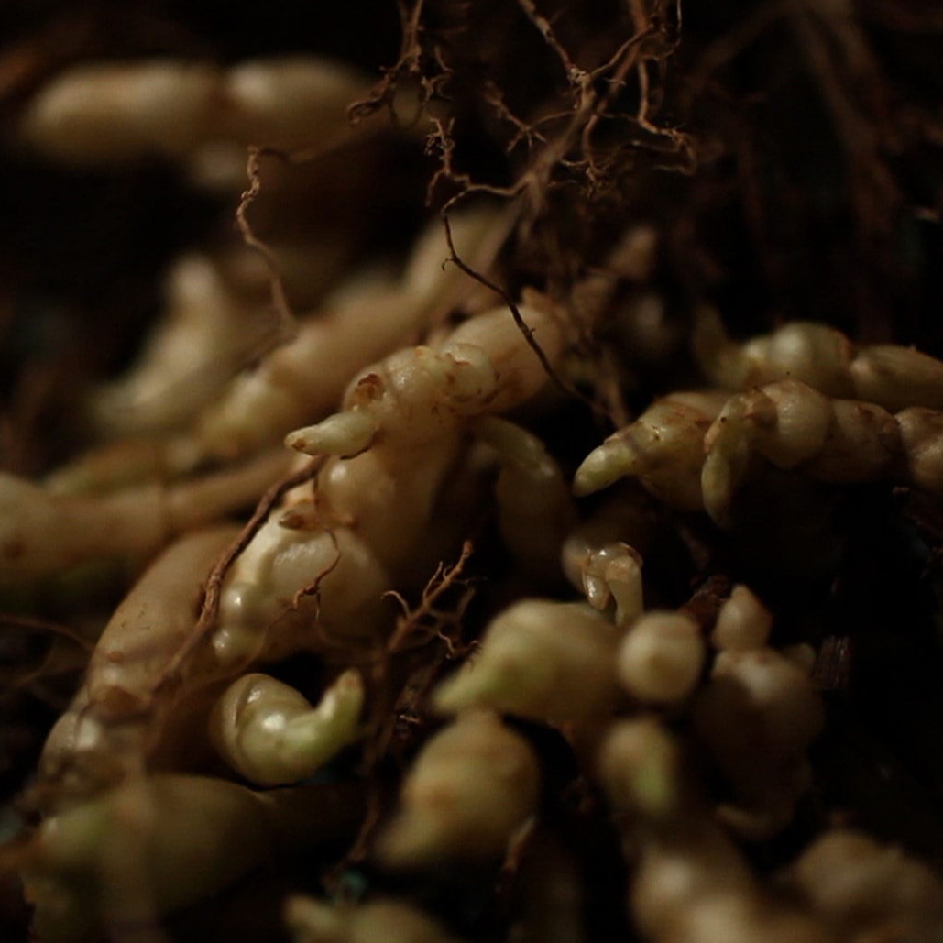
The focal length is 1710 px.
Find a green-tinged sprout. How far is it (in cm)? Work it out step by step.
Location: (539, 664)
Edge pixels: (431, 697), (614, 648)
Size in the image = √((614 − 431)² + (697 − 648)²) = 189 px
Actual size ≈ 1.8 cm
Distance from the camera = focal length × actual size / size in the image = 1710 × 1.8 / 189 = 16.3 cm
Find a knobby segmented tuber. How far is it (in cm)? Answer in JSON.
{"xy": [70, 523], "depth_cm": 20.6}
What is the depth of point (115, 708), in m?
0.18
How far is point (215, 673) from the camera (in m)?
0.18
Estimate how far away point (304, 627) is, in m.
0.18
